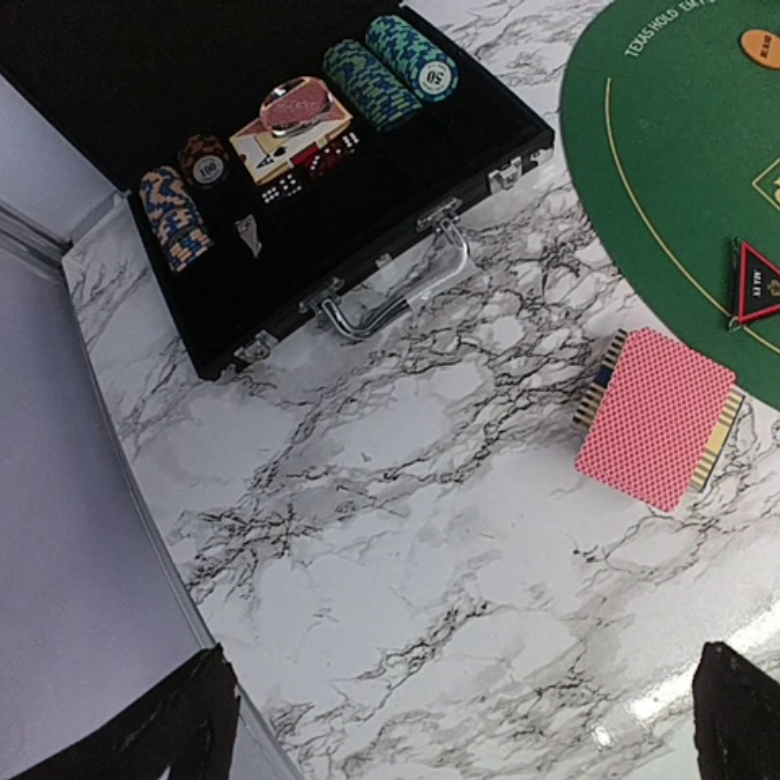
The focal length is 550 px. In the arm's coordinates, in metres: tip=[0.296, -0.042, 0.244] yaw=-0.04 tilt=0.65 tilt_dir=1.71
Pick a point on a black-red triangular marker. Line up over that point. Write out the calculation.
Black-red triangular marker: at (766, 293)
Where the gripper would land: (516, 566)
Error right in the picture ≈ 0.174 m
Error up in the picture ≈ 0.166 m
Picture right, in the arm's axes = (cos(yaw), sin(yaw)) = (cos(-0.04), sin(-0.04)) = (0.999, -0.040)
Picture up, in the arm's axes = (-sin(yaw), cos(yaw)) = (0.040, 0.999)
Move = error right × picture right + error up × picture up = 0.174 × (0.999, -0.040) + 0.166 × (0.040, 0.999) = (0.180, 0.159) m
Target = tip + move = (0.296, -0.042) + (0.180, 0.159) = (0.476, 0.117) m
Distance to move = √(0.180² + 0.159²) = 0.240 m
Already lined up (within 0.02 m)? 0.240 ≥ 0.02, so no
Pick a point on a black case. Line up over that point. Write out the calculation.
Black case: at (145, 73)
Where the gripper would land: (516, 566)
Error right in the picture ≈ -0.251 m
Error up in the picture ≈ 0.339 m
Picture right, in the arm's axes = (cos(yaw), sin(yaw)) = (cos(-0.04), sin(-0.04)) = (0.999, -0.040)
Picture up, in the arm's axes = (-sin(yaw), cos(yaw)) = (0.040, 0.999)
Move = error right × picture right + error up × picture up = -0.251 × (0.999, -0.040) + 0.339 × (0.040, 0.999) = (-0.237, 0.349) m
Target = tip + move = (0.296, -0.042) + (-0.237, 0.349) = (0.059, 0.307) m
Distance to move = √((-0.237)² + 0.349²) = 0.422 m
Already lined up (within 0.02 m)? 0.422 ≥ 0.02, so no
